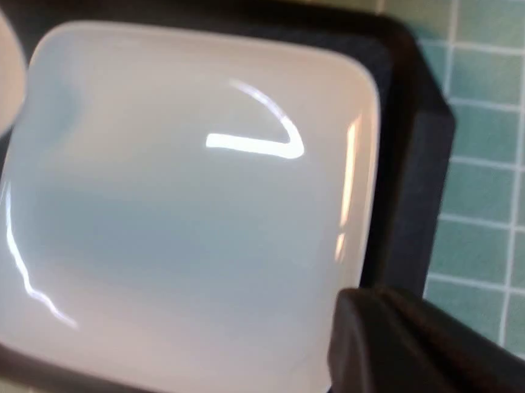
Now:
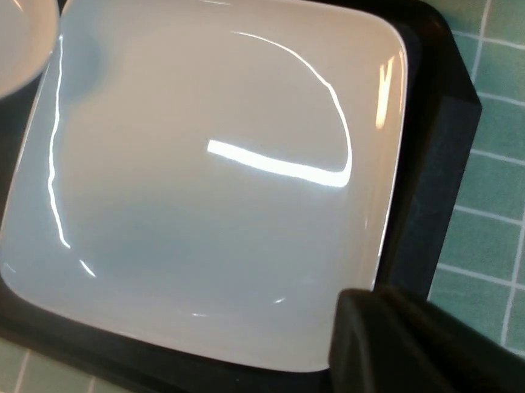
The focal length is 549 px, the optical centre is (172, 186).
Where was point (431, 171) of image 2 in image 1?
[412, 186]
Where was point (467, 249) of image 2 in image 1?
[457, 256]
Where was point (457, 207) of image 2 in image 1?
[443, 217]
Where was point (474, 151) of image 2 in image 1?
[455, 159]
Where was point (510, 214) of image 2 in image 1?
[497, 218]
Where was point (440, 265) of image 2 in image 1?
[431, 275]
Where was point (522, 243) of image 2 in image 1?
[512, 247]
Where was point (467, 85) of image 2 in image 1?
[439, 100]
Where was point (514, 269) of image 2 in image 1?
[507, 274]
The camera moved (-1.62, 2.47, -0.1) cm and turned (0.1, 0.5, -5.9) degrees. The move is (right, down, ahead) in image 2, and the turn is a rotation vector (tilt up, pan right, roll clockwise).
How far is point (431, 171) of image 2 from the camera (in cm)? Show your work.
Match in image 1: (412, 186)
Lens distortion: small
Corrected for the turn = (412, 186) rotated by (-0.1, -0.5, 5.9) degrees = (405, 211)
Disparity in y = 211 - 171 = 40 px
Pixels from centre = 211 - 186 = 25 px
Depth = (focal length * move down - pixels from centre * move ahead) / disparity = (549 * 2.47 - 25 * (-0.1)) / 40 = (1356.03 - (-2.5)) / 40 = 1358.53 / 40 = 34.0 cm
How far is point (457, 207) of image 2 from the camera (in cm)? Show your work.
Match in image 1: (443, 217)
Lens distortion: small
Corrected for the turn = (443, 217) rotated by (-0.1, -0.5, 5.9) degrees = (432, 245)
Disparity in y = 245 - 207 = 38 px
Pixels from centre = 245 - 186 = 59 px
Depth = (focal length * move down - pixels from centre * move ahead) / disparity = (549 * 2.47 - 59 * (-0.1)) / 38 = (1356.03 - (-5.9)) / 38 = 1361.93 / 38 = 35.8 cm
